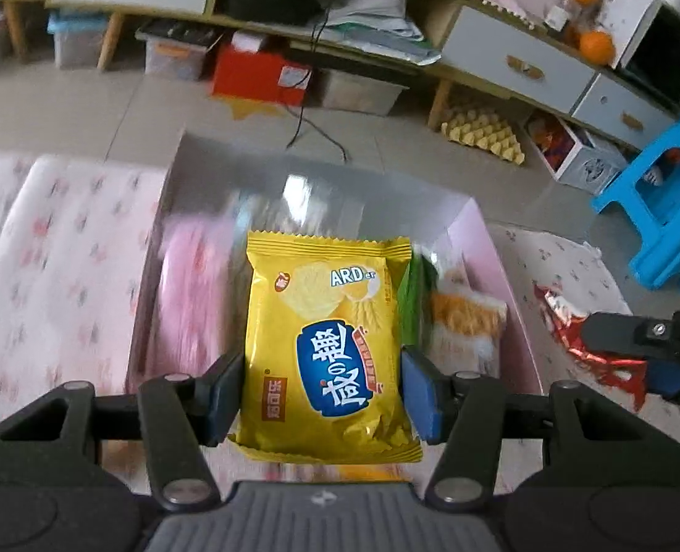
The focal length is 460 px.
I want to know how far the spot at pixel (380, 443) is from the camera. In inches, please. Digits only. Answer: 5
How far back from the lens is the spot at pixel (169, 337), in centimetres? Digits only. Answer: 21
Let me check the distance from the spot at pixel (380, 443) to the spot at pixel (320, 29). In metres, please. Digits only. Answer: 0.96
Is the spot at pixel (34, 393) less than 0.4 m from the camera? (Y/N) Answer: Y
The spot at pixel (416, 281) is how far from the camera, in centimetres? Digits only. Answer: 26
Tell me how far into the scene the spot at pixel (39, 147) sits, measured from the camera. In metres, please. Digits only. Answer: 0.72
